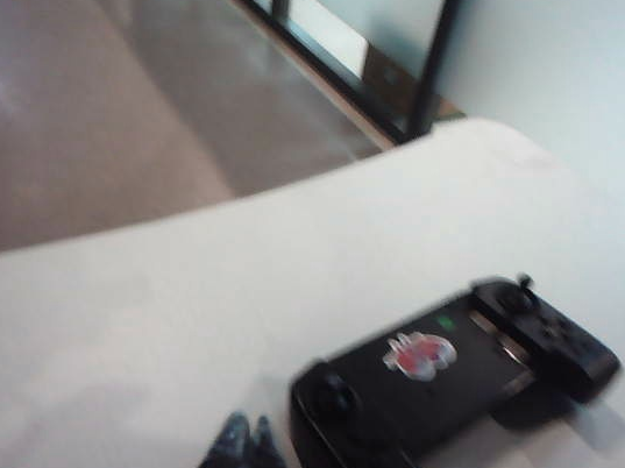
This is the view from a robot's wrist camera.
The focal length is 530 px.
(1) Does this frame include the white table?
Solution: Yes
(2) Give a pixel on a remote control, and its distance along the optical axis in feet. Don't guess: give unknown if it isn't shown.
Solution: column 454, row 376, 1.1 feet
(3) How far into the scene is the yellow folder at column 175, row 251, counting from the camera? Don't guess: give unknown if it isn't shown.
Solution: unknown
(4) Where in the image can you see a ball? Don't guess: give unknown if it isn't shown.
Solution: unknown
